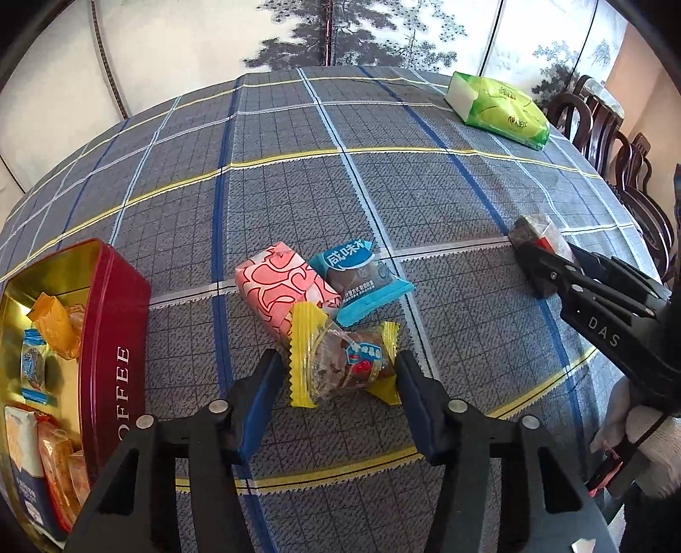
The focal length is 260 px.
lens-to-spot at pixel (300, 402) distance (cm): 9
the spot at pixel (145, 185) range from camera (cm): 18
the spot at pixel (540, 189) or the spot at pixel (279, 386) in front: spot at pixel (279, 386)
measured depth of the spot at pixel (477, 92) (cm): 21
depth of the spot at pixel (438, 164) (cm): 20
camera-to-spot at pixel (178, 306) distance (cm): 13
